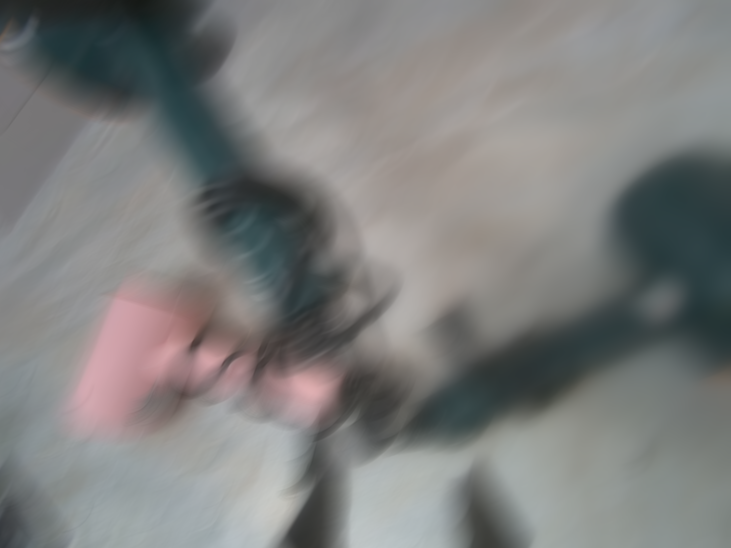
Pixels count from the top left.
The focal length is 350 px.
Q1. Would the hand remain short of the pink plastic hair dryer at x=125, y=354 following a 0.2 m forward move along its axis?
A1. No.

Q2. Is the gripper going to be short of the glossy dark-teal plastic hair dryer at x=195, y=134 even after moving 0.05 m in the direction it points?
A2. Yes.

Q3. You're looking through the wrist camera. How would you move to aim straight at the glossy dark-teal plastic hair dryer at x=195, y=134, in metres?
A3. 0.088 left / 0.075 up

